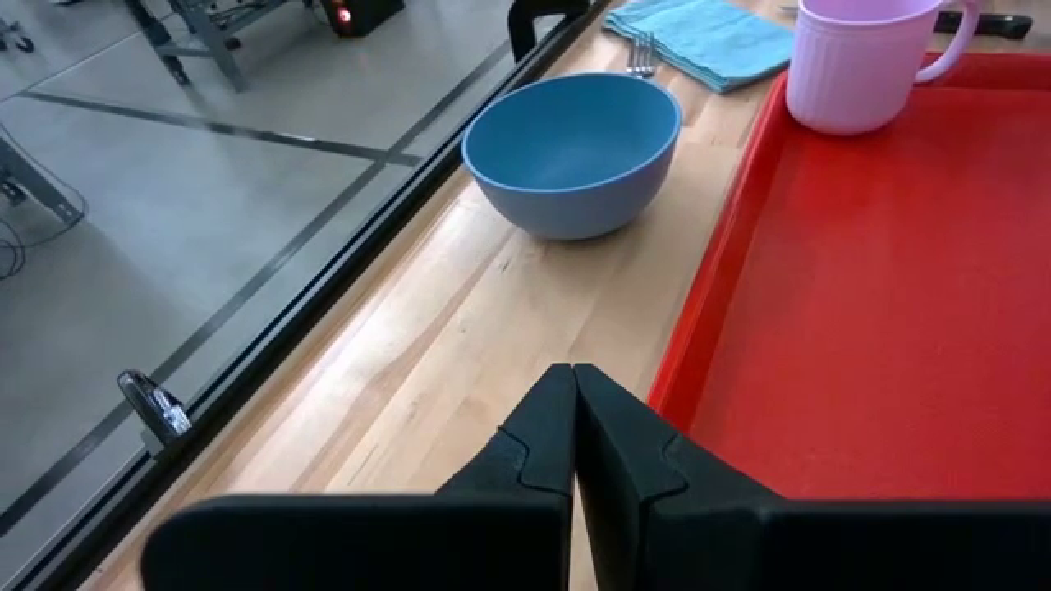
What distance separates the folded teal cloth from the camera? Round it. 57 cm.
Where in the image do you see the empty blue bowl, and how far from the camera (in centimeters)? (572, 151), 44 cm
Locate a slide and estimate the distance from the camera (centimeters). No slide visible.
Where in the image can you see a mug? (856, 61)
